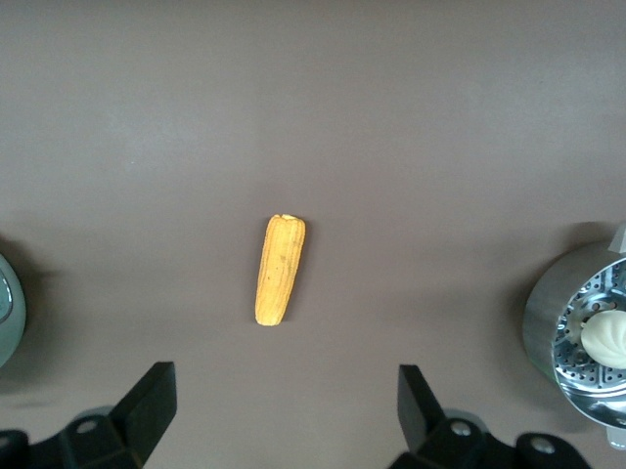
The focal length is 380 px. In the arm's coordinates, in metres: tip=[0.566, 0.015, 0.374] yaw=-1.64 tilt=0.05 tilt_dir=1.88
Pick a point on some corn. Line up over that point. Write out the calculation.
Corn: at (284, 243)
Spot straight below the gripper: (318, 242)
Gap right in the image ~ -0.043 m
Gap up in the image ~ 0.005 m
Image right, in the arm's axes = (cos(yaw), sin(yaw)) = (cos(-1.64), sin(-1.64)) = (-0.069, -0.998)
Image up, in the arm's axes = (-sin(yaw), cos(yaw)) = (0.998, -0.069)
Move = gap right * image right + gap up * image up = -0.043 * (-0.069, -0.998) + 0.005 * (0.998, -0.069) = (0.008, 0.043) m
New position = tip + move = (0.566, 0.015) + (0.008, 0.043) = (0.574, 0.058) m
Length of the move = sqrt(0.008**2 + 0.043**2) = 0.044 m
Lined up before the move (within 0.02 m)? 0.044 >= 0.02, so no
